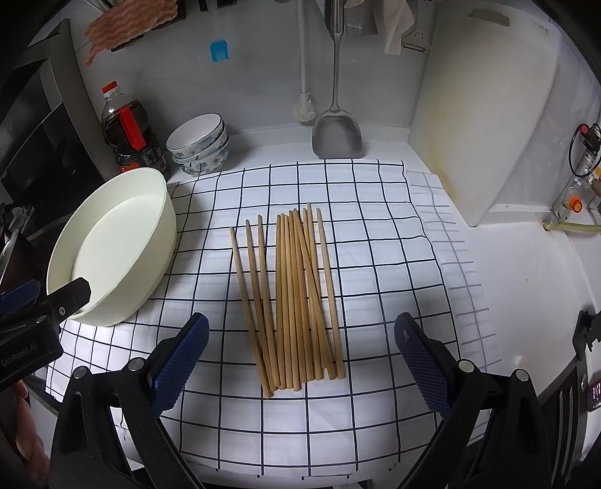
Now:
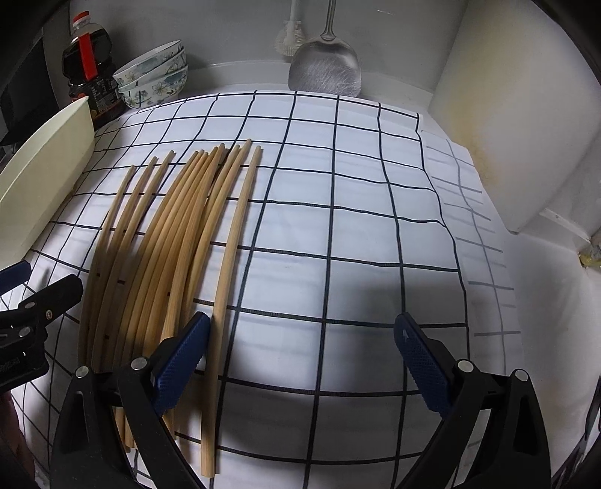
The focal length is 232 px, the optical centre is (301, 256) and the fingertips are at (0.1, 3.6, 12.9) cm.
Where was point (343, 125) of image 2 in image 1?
[359, 182]
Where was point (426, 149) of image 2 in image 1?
[410, 187]
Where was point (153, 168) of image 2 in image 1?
[250, 228]
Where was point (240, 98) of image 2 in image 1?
[288, 169]
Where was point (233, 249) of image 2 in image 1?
[329, 274]
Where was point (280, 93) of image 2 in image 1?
[314, 163]
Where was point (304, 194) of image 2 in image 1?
[352, 235]
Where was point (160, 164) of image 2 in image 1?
[255, 225]
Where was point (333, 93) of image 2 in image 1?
[347, 157]
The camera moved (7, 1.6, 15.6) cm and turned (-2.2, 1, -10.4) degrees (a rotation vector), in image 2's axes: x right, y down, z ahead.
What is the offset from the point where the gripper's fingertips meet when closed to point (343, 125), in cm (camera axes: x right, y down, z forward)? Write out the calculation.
In image 1: (359, 182)
Lens distortion: too large to triangulate
Depth ~ 21.0 cm
Right of the camera ~ 4.4 cm
Down from the camera ~ -13.6 cm
Offset = (right, down, depth) - fingertips = (4.4, -13.6, 21.0) - (0.1, 3.6, 12.9) = (4.3, -17.2, 8.1) cm
Between the fingers? no
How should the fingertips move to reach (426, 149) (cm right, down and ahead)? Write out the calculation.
In image 1: (410, 187)
Lens distortion: too large to triangulate
Depth ~ 20.4 cm
Right of the camera ~ 13.4 cm
Down from the camera ~ -11.5 cm
Offset = (right, down, depth) - fingertips = (13.4, -11.5, 20.4) - (0.1, 3.6, 12.9) = (13.3, -15.1, 7.5) cm
Between the fingers? no
